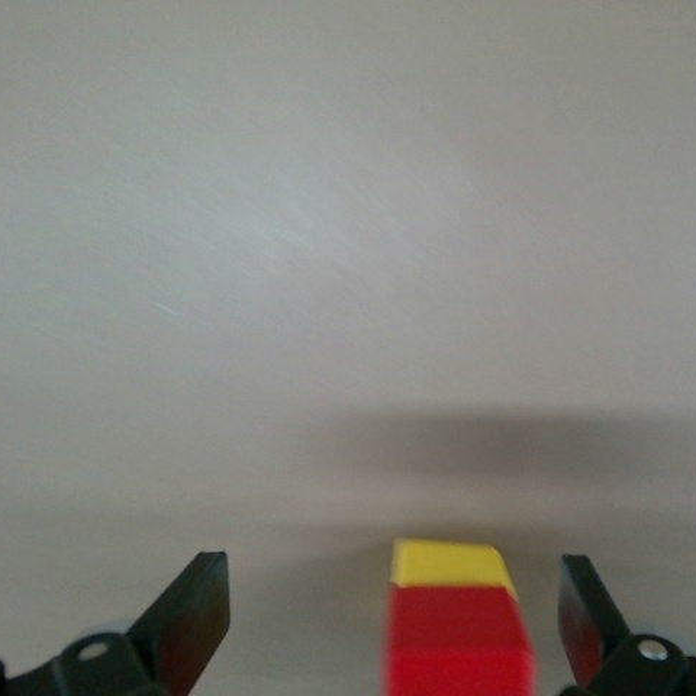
The horizontal offset in the image from the tool tip to the red block seen at (458, 645) is 2.0 cm right.
Straight-line range from the fingertips to the yellow block seen at (453, 564): 9.5 cm.
Pointing the TCP at the red block seen at (458, 645) means moving it in the image down.
The fingertips would draw even with the red block seen at (458, 645) after a forward move of 1.8 cm.
